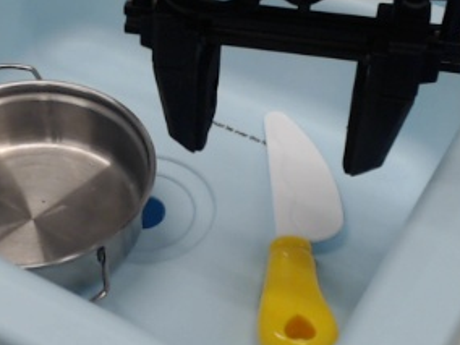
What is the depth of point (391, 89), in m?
0.281
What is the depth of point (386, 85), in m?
0.280
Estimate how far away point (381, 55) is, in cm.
27.5
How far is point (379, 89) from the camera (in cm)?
28.2
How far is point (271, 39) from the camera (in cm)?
29.1
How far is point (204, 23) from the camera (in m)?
0.293
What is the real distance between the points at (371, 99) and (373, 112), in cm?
0.5
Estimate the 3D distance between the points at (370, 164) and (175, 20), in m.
0.075
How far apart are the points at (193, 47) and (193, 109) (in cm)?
2.3
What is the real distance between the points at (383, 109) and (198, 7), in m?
0.062
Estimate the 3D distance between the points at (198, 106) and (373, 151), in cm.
5.5
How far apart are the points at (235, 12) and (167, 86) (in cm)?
3.0
